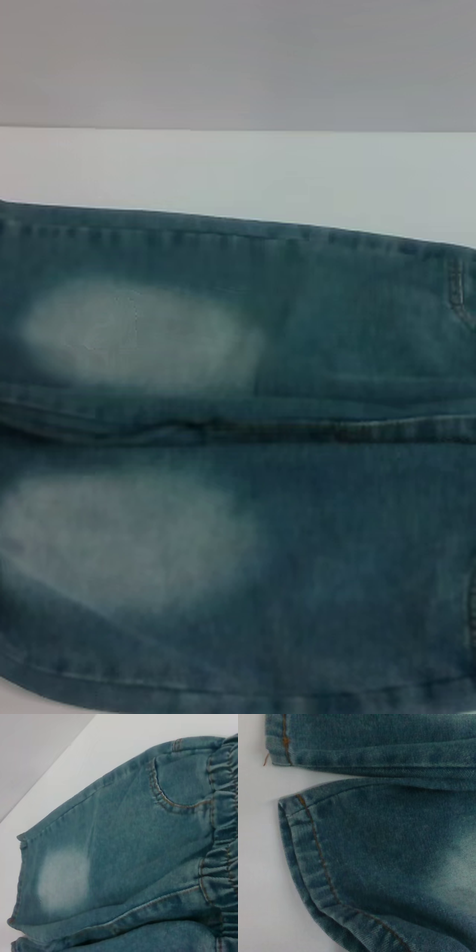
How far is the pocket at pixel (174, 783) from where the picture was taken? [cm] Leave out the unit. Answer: 31.8
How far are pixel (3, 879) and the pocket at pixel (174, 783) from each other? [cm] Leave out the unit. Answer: 52.7
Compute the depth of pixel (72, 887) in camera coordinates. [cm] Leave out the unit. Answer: 46.0
